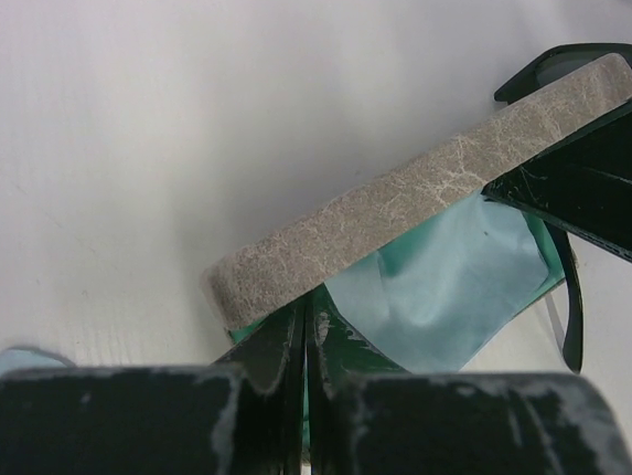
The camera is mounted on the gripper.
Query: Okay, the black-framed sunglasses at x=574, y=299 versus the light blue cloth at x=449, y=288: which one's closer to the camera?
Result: Out of the black-framed sunglasses at x=574, y=299 and the light blue cloth at x=449, y=288, closest to the camera is the light blue cloth.
